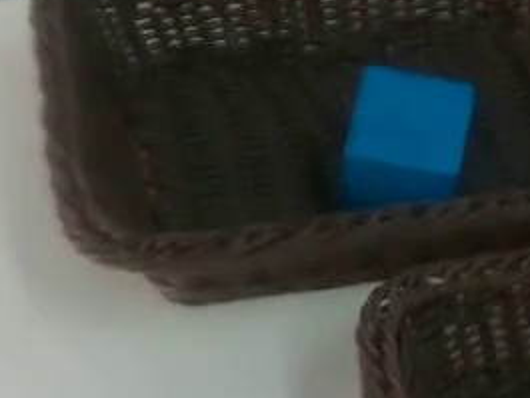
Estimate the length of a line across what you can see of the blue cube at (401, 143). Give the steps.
True size: about 4.9 cm
Edges: (350, 133), (463, 156)
Size in pixels = sqrt((463 - 350)^2 + (156 - 133)^2) = 115 px
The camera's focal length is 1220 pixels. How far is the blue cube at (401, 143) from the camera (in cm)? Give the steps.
Depth = focal length * true size / size in pixels = 1220 * 4.9 / 115 = 52.0 cm
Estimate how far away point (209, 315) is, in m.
0.537
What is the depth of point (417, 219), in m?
0.490
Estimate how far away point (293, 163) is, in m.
0.568
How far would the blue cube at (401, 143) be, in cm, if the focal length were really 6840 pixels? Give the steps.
Depth = focal length * true size / size in pixels = 6840 * 4.9 / 115 = 291.4 cm
